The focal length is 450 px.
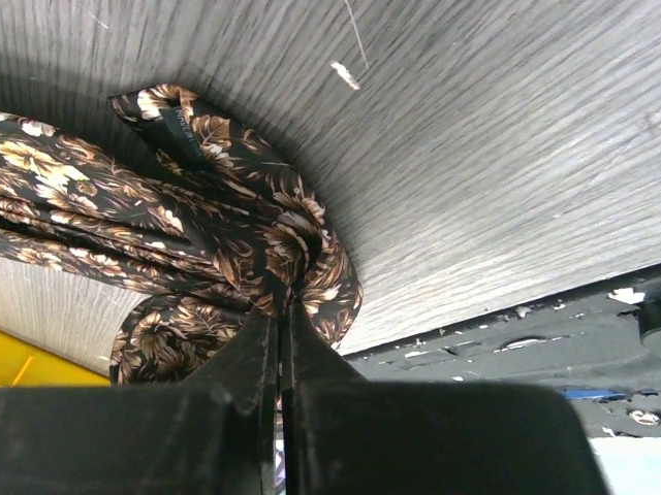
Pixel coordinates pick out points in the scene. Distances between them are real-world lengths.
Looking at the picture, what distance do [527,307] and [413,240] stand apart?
49 mm

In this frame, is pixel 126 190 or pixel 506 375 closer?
pixel 126 190

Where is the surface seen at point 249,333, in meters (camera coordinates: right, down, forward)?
(-0.020, 0.021, 0.107)

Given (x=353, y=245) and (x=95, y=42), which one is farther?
(x=353, y=245)

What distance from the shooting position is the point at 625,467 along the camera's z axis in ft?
0.790

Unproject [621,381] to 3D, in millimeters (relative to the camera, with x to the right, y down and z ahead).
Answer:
(110, 51, 178)

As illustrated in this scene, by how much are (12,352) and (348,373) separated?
0.530m

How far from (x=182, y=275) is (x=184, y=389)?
163mm

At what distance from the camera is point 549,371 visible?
192mm

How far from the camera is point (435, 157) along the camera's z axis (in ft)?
0.372

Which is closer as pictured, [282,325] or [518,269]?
[282,325]

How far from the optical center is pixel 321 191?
13.5 cm

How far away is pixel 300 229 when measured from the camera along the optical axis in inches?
5.66

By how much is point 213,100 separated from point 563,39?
0.079 meters

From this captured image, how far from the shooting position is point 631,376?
0.566 feet

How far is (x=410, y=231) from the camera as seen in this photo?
0.140m

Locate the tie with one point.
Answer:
[168, 222]

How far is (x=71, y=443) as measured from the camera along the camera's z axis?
0.098 ft
